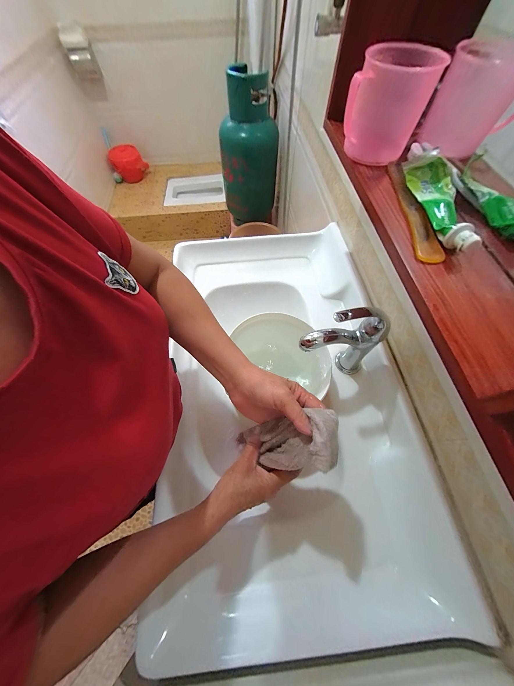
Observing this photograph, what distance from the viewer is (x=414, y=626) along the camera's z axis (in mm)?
300

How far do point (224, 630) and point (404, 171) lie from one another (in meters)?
0.67

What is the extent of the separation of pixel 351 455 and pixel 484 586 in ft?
0.70

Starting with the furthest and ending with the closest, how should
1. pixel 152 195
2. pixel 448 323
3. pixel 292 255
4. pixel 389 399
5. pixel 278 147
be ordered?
1. pixel 152 195
2. pixel 278 147
3. pixel 292 255
4. pixel 389 399
5. pixel 448 323

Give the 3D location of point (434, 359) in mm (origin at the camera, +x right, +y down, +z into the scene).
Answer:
(282, 27, 353)

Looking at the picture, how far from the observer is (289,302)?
622 millimetres

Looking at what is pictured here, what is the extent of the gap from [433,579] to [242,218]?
1.65 meters

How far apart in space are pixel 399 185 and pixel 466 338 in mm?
232

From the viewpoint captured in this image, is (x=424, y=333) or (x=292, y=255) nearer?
(x=424, y=333)

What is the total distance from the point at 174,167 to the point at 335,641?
2.68 meters

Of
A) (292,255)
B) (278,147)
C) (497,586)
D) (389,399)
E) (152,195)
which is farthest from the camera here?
(152,195)

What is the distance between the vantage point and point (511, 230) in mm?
245

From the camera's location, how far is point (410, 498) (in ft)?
1.25

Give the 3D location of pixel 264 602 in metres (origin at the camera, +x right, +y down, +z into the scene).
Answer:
(0.011, 0.385, 0.330)

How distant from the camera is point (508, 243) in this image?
250mm

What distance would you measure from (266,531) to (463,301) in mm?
443

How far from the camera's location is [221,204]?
5.781 ft

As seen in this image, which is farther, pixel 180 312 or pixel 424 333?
pixel 424 333

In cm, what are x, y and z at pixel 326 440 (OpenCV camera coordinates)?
(7.3, 10.3, 23.6)

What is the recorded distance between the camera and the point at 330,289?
59.5 centimetres

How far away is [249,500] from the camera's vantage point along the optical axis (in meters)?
0.29

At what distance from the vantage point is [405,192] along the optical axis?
0.953 ft

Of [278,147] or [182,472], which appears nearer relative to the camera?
[182,472]
